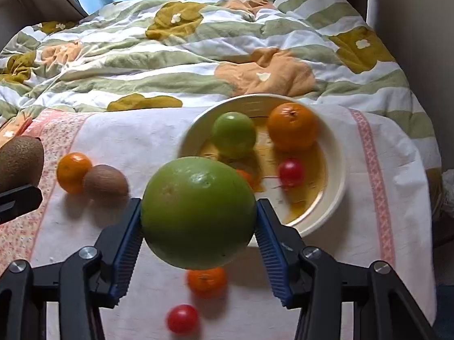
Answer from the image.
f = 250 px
If the gripper were lined up over the red tomato located at [182, 319] but meant to reach the brown kiwi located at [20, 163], which way should it shift in the image, right or left?
Left
If this photo were flipped upside down, would the red tomato located at [182, 319] appear above the brown kiwi?
Yes
If this photo were mirrored by mistake, on which side of the brown kiwi would the green apple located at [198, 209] appear, left or right?
Left
Is it correct to say that the red tomato located at [182, 319] sits farther from the camera than the green apple?
Yes
A helper must lay a rope straight from the camera to one object. Which requires the shortest rope, the green apple or the red tomato located at [182, 319]?
The green apple
